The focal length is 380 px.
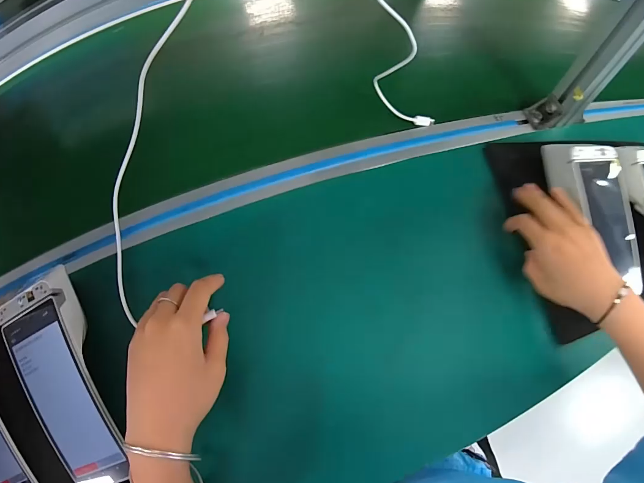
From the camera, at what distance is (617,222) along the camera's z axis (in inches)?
12.98

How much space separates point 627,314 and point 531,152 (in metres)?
0.235

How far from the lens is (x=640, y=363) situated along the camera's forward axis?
23.2cm

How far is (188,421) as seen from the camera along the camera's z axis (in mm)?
226

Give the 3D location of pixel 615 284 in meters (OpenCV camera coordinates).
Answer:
(0.255, 0.035, 0.256)

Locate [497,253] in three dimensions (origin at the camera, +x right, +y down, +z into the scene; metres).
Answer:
(0.178, 0.011, 0.354)

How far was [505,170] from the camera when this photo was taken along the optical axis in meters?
0.393

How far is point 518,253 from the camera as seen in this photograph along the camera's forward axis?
1.172 feet

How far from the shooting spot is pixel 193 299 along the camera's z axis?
262mm

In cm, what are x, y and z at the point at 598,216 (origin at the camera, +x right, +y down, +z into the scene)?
(29.6, -3.1, 33.0)

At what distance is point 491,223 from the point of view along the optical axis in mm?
365

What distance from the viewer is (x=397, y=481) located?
0.282m

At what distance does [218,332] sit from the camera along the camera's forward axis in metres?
0.286
